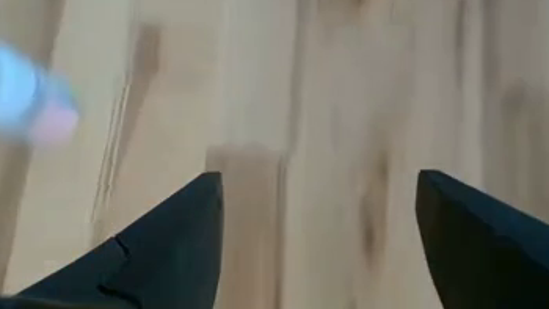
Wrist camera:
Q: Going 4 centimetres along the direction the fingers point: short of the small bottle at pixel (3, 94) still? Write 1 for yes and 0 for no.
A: 1
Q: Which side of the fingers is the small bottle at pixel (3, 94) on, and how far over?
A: It comes to 0.12 metres to the left.
